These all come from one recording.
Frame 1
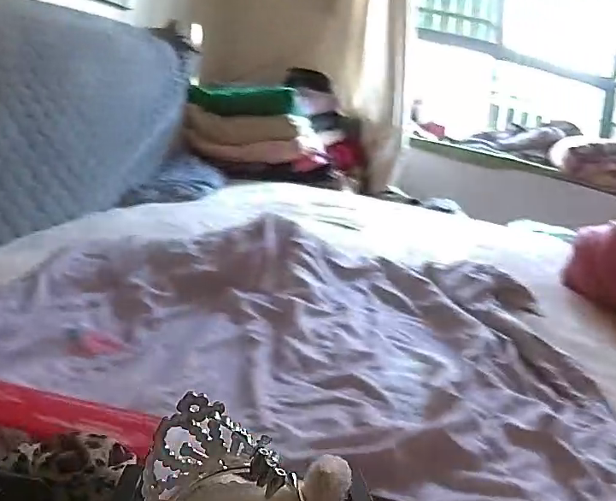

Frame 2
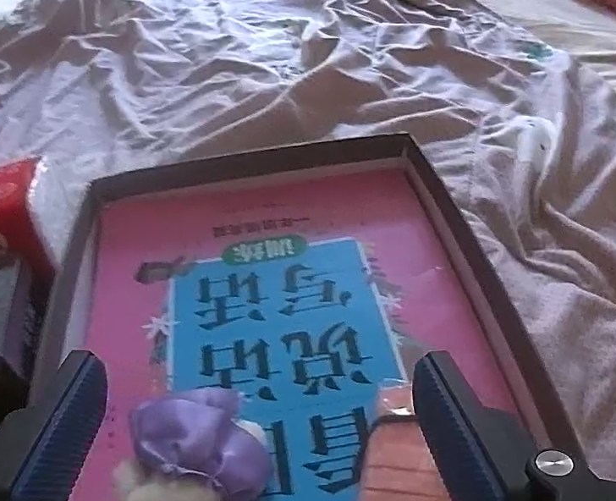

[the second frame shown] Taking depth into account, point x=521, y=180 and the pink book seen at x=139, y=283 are twenty-six centimetres apart.
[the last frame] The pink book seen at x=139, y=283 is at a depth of thirty centimetres.
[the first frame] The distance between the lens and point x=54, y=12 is one hundred twenty-one centimetres.
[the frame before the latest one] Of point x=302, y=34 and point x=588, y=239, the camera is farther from point x=302, y=34.
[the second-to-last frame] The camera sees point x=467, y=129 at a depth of three hundred fifty-four centimetres.
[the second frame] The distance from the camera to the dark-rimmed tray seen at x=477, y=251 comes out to twenty-seven centimetres.
